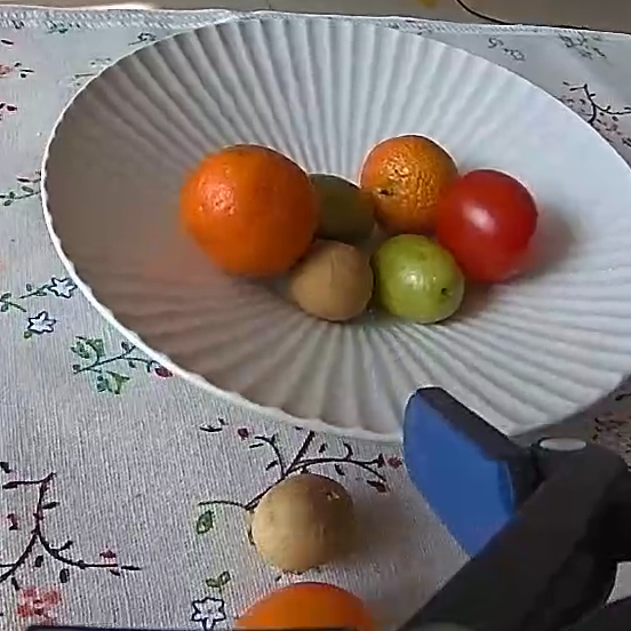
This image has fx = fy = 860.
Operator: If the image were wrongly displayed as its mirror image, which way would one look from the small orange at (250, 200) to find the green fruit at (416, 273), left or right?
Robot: Left
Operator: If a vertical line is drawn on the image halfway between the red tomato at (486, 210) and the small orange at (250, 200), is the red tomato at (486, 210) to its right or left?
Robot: Right
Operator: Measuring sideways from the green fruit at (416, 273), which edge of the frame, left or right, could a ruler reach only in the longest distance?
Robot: Left
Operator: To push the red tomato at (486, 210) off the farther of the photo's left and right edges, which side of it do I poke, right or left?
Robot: Right
